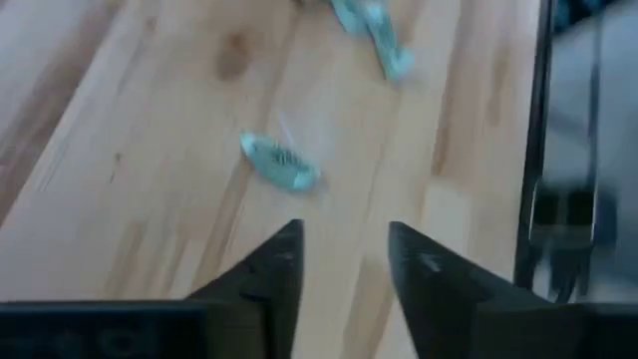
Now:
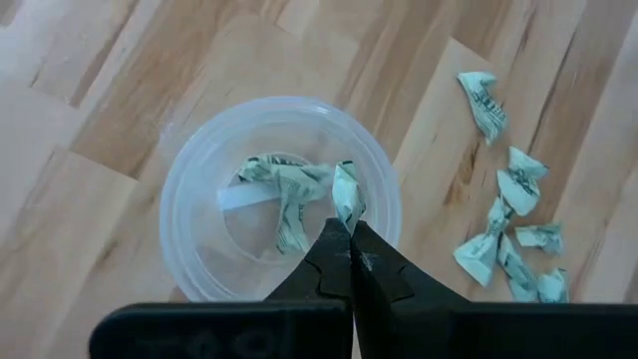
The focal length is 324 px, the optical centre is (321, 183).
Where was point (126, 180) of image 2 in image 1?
out of view
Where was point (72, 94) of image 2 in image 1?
out of view
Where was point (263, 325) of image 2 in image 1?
on the gripper
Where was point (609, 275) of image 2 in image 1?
[433, 31]
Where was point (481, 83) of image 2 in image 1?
out of view
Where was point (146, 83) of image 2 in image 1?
out of view
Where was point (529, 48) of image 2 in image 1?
out of view
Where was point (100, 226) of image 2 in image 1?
out of view
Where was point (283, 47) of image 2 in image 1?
out of view
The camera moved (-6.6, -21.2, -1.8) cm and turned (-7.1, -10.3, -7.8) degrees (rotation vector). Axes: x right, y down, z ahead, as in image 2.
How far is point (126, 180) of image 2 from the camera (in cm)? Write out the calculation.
Match in image 1: out of view, so can't triangulate
Depth ~ 17.8 cm
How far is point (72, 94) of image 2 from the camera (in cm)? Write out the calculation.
Match in image 1: out of view, so can't triangulate
Depth ~ 17.3 cm
